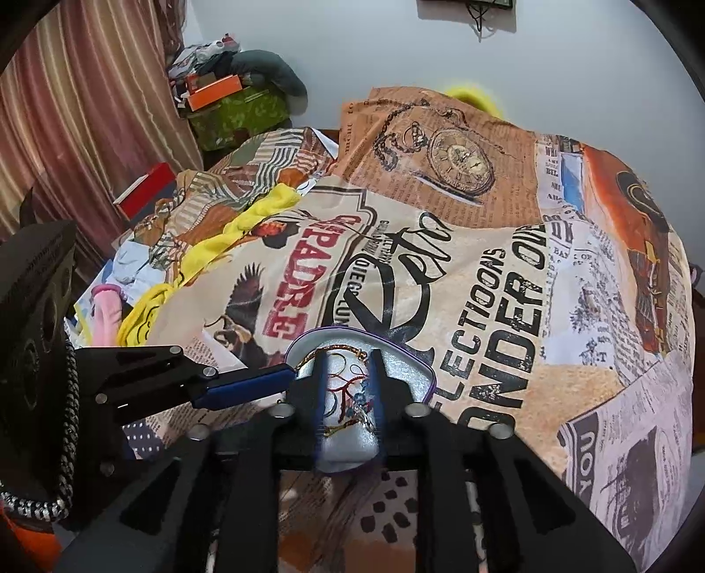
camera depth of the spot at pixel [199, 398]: 0.11m
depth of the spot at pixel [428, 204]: 0.37m
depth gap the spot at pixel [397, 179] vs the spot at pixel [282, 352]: 0.17m
